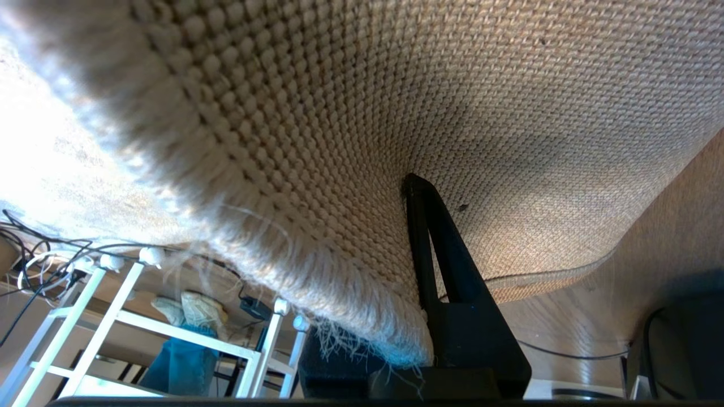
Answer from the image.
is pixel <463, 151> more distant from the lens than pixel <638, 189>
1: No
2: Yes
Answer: 1
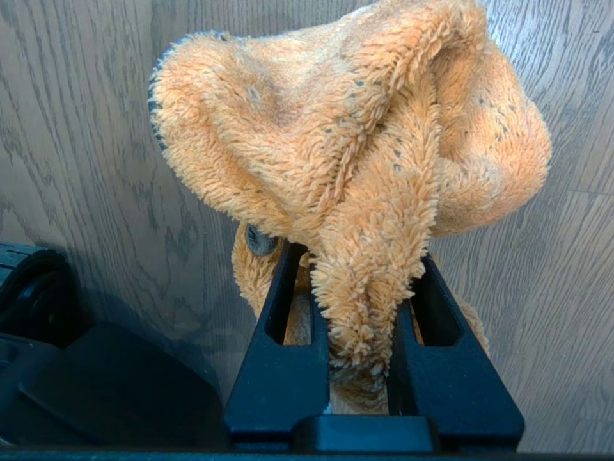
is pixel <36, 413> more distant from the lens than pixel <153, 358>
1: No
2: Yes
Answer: 1
